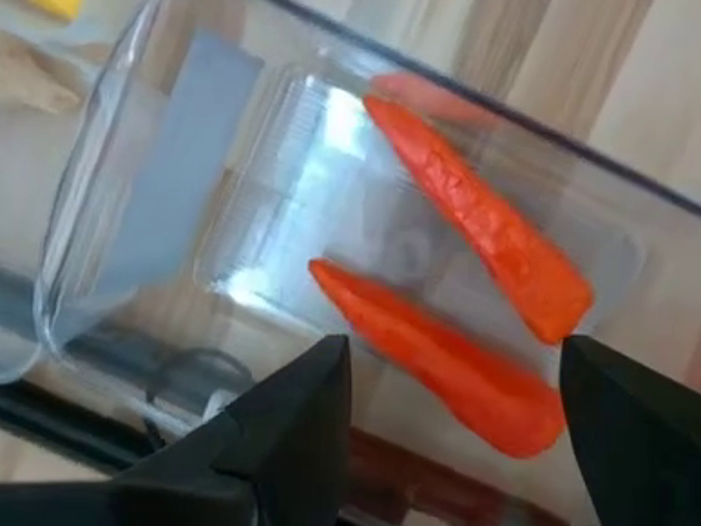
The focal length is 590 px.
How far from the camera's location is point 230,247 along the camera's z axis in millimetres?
316

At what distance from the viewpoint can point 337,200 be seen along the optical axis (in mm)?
302

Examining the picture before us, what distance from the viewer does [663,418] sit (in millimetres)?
69

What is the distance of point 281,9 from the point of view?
289 millimetres

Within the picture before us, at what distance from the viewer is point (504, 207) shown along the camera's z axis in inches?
10.52

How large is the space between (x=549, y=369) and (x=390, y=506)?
10.7 cm

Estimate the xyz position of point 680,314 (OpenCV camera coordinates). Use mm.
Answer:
(169, 26, 285)

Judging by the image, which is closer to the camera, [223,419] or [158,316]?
[223,419]

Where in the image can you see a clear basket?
(125,204)

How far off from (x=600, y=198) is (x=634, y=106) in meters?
0.05

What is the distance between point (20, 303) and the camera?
12.64 inches

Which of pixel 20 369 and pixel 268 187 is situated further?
pixel 268 187

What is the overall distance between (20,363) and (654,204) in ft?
0.99

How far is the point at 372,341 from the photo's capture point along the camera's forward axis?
297mm

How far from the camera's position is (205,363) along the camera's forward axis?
1.084 feet

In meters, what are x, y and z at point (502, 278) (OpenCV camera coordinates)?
(0.071, 0.007, 0.266)

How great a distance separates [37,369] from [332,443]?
0.993ft

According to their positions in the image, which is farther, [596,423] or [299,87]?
[299,87]
